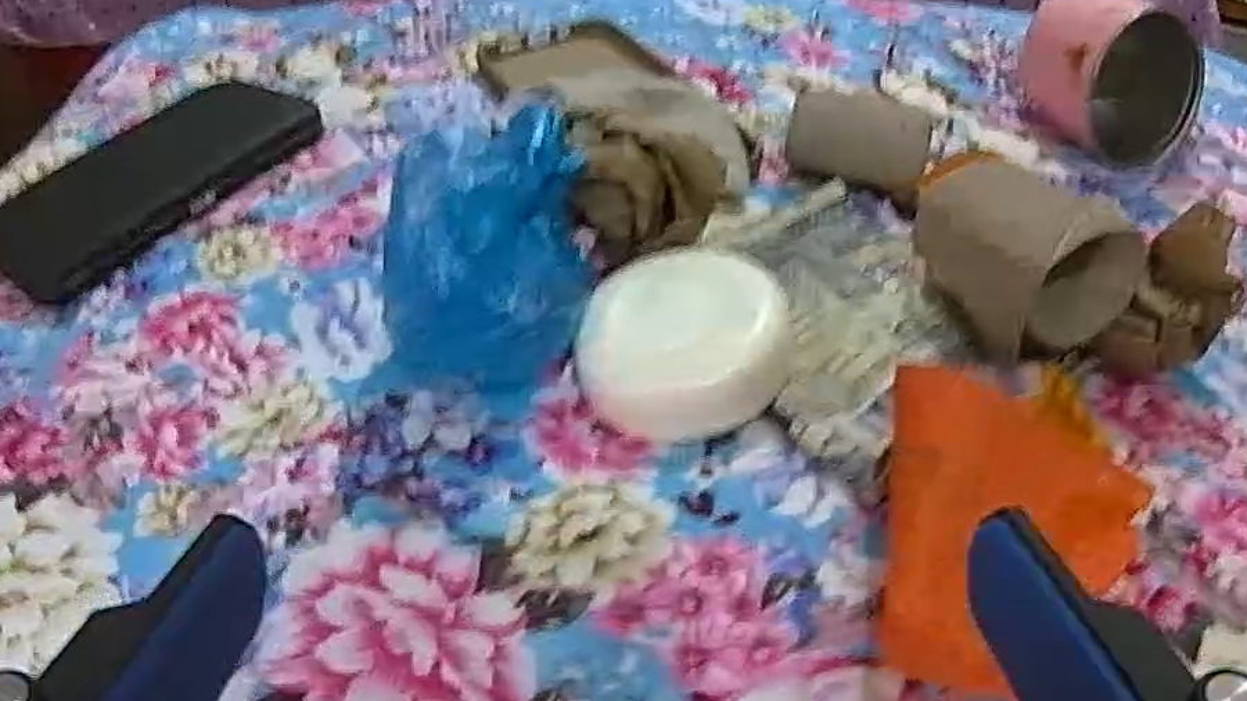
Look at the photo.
### To increase the gap between the orange snack wrapper and the white lid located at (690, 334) by moving only the orange snack wrapper, do I sweep it right or left in the image?
A: right
B: left
A: right

### If I tell you to grab whichever is farther left in the image, which do you take, the white lid or the orange snack wrapper?
A: the white lid
B: the orange snack wrapper
A: the white lid

### If someone denied that the orange snack wrapper is farther from the camera than the black phone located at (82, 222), would they be wrong or right?
A: wrong
B: right
B: right

### If one arm comes in from the left edge of the photo and another from the right, which arm is nearer to the black phone, left or right?
A: right
B: left
B: left

### If the camera pans right, does the black phone leave the frame later or earlier than whatever is at the centre right now?
A: later
B: earlier
B: earlier

### If the camera focused exactly on the orange snack wrapper, would the black phone be blurred because it lies behind the focus or in front of the focus?
A: in front of the focus
B: behind the focus
B: behind the focus

